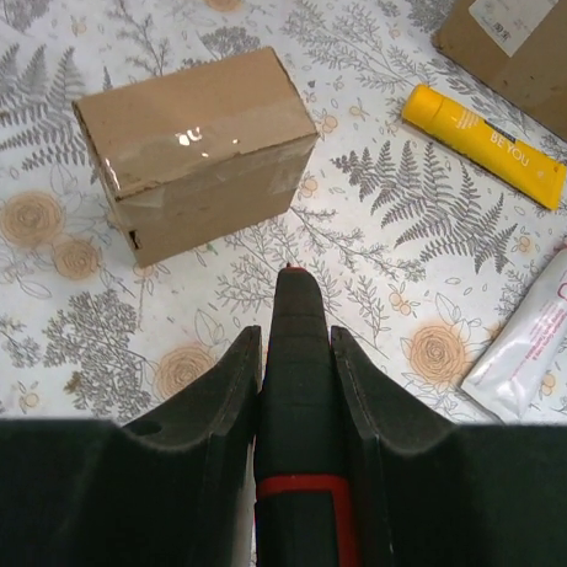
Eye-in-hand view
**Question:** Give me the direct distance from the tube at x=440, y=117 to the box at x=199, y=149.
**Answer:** 215 millimeters

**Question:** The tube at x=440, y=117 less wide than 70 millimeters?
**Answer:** Yes

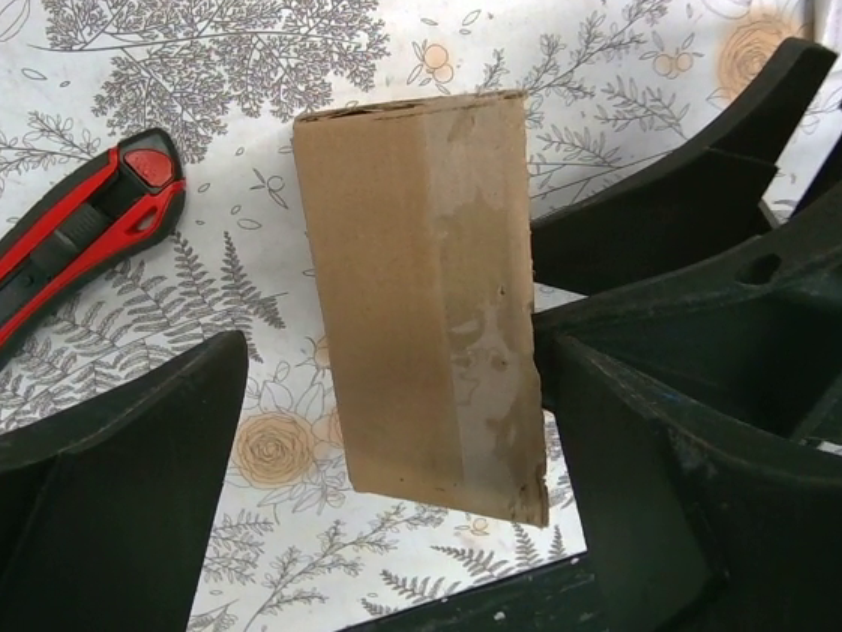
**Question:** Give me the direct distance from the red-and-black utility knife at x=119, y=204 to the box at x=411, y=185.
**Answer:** 146 millimeters

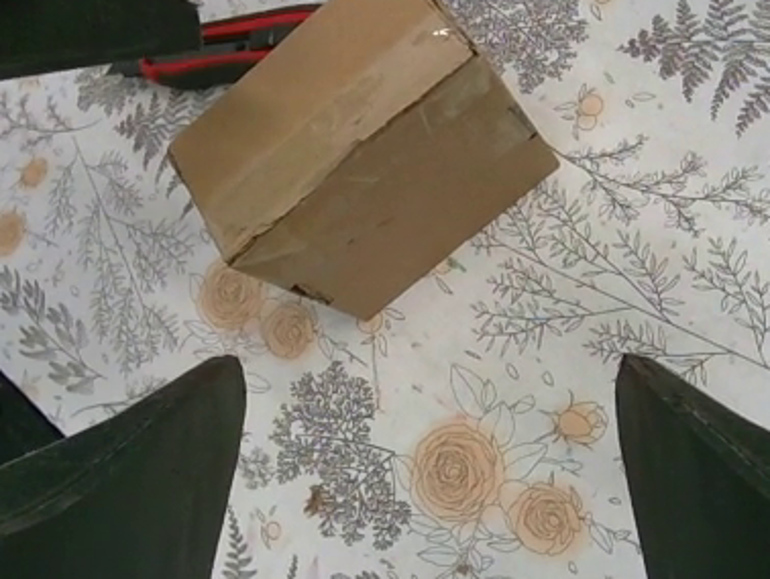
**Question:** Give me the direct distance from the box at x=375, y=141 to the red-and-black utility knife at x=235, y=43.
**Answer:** 191 millimeters

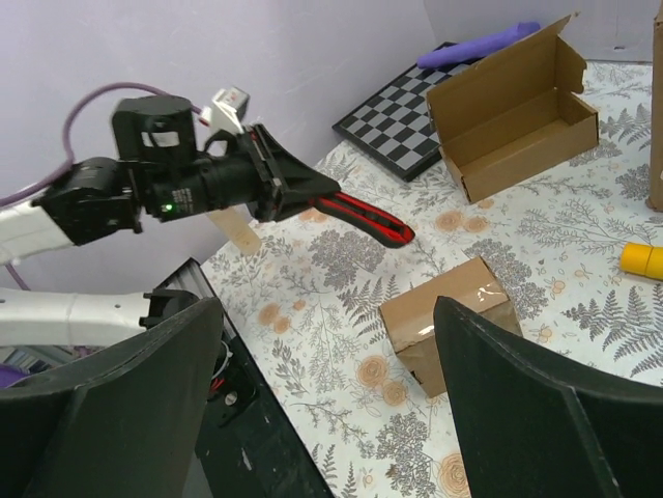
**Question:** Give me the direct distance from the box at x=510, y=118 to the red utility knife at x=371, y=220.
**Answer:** 285 millimeters

